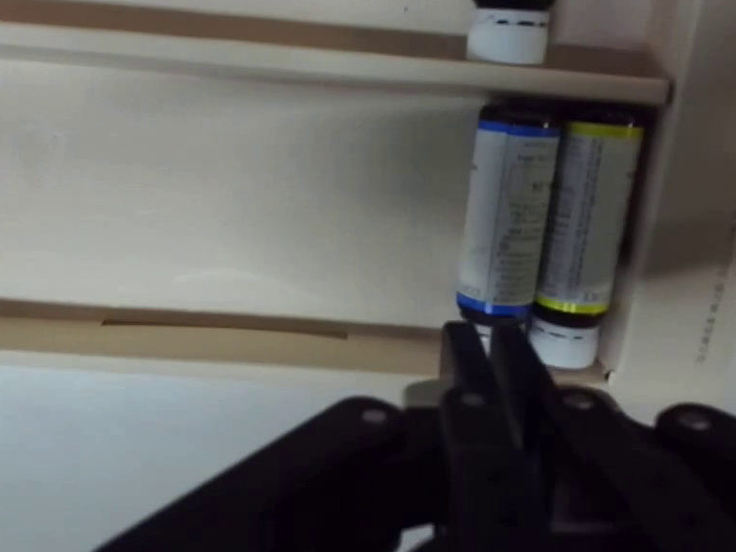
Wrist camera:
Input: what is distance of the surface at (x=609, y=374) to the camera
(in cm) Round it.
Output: 22
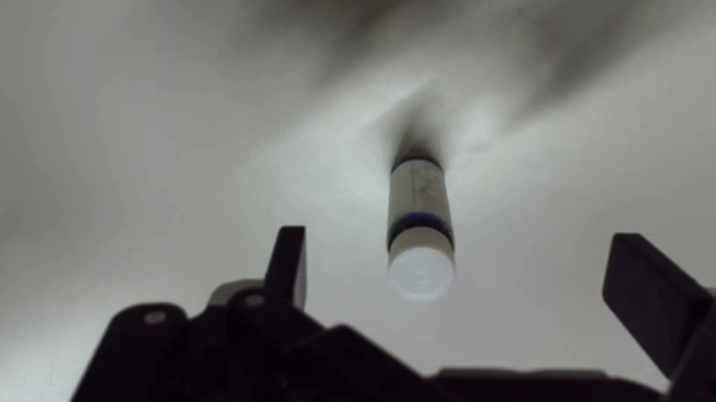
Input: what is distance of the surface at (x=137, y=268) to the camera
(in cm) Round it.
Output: 28
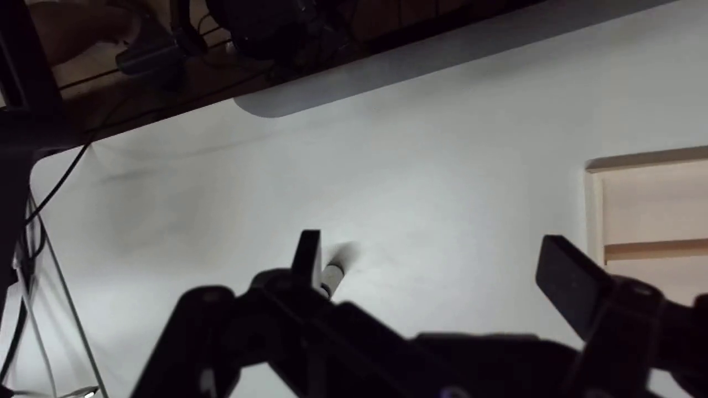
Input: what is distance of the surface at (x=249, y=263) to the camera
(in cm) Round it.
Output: 49
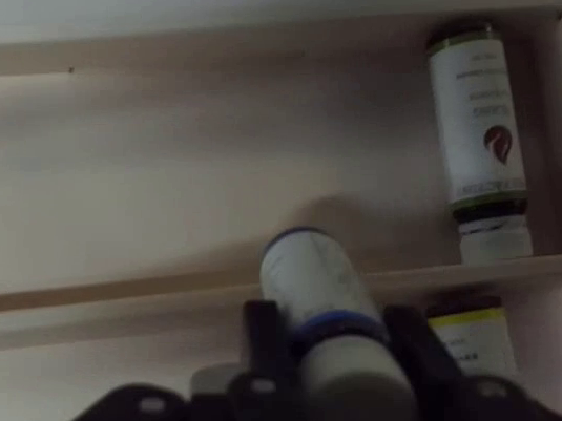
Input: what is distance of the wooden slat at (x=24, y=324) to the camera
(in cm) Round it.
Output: 21
